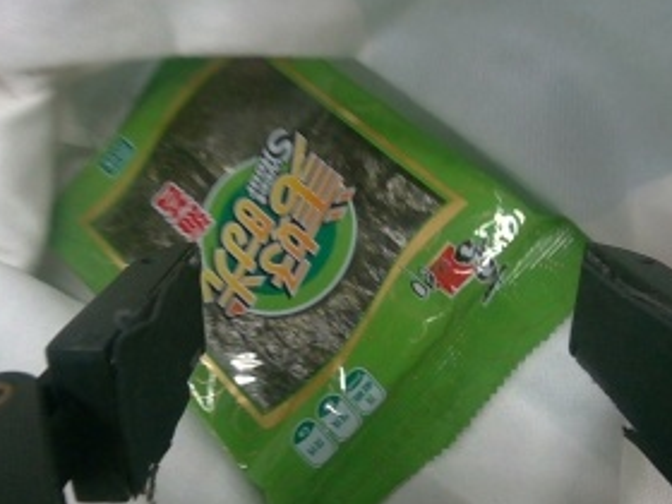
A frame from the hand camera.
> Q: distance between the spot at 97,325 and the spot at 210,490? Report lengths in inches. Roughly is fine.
4 inches
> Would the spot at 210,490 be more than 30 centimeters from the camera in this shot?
no
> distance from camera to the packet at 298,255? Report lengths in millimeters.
157 millimeters
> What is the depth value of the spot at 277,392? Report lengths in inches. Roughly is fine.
6 inches
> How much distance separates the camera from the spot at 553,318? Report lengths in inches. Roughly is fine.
6 inches
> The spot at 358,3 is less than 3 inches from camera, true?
no
